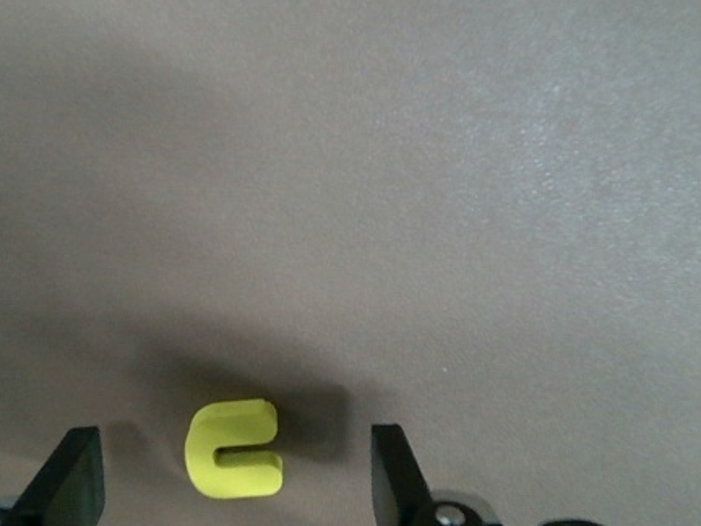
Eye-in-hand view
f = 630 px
Query: Ignore everything else; how wide is the yellow letter?
Result: I'd estimate 23 mm.
Query: Please tell me the depth of the yellow letter as seen from the camera.
Result: About 165 mm from the camera.
